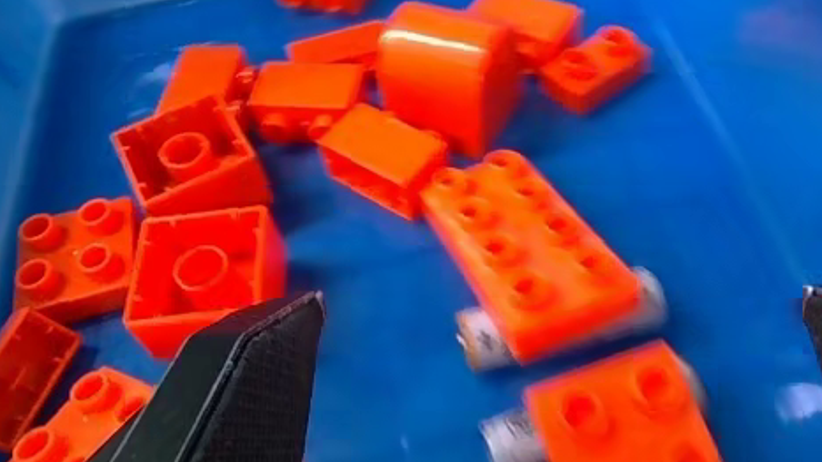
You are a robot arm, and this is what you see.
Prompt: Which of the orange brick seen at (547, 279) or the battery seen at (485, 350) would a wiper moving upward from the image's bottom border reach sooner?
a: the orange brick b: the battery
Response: b: the battery

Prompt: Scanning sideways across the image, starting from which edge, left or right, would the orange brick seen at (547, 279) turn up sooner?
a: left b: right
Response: b: right

